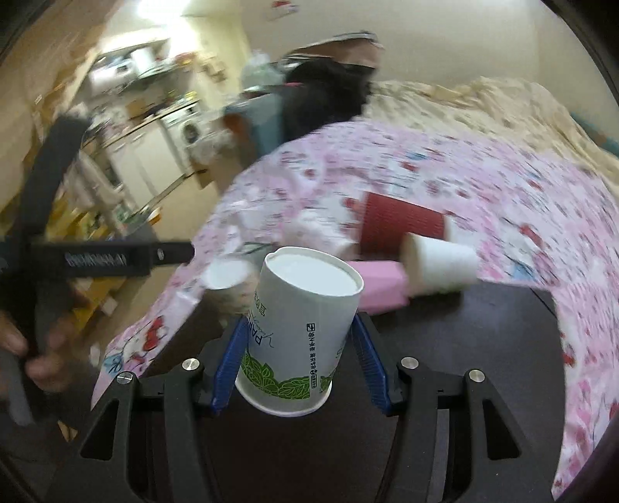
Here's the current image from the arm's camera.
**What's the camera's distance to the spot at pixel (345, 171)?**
48.1 centimeters

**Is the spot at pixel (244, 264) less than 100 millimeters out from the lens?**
no

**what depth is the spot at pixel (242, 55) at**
251.2 centimeters

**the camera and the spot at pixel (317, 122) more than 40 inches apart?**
no

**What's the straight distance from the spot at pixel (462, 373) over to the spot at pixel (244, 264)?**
25.0 centimeters

